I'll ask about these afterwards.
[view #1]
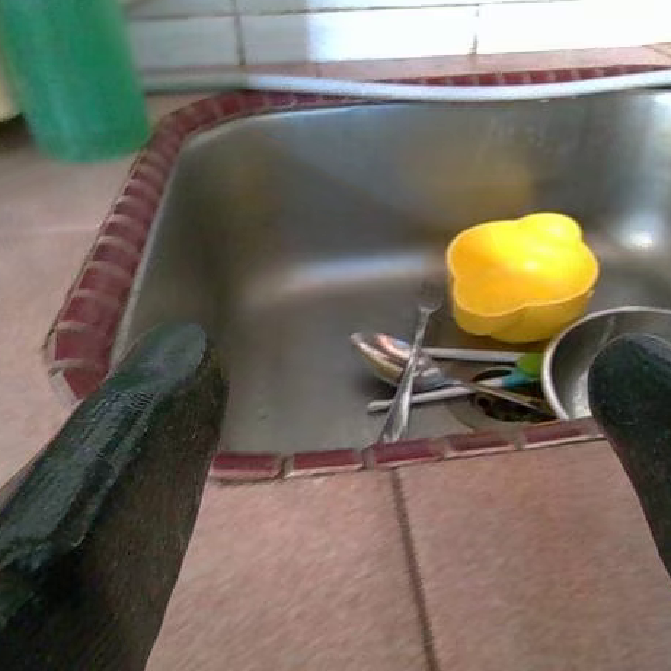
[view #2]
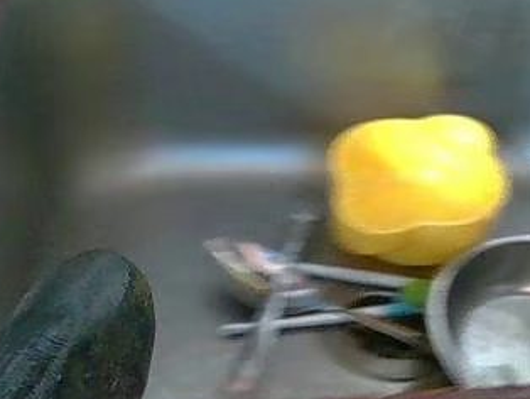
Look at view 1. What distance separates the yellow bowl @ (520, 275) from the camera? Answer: 42.2 centimetres
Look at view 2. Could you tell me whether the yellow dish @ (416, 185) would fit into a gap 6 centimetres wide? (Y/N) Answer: N
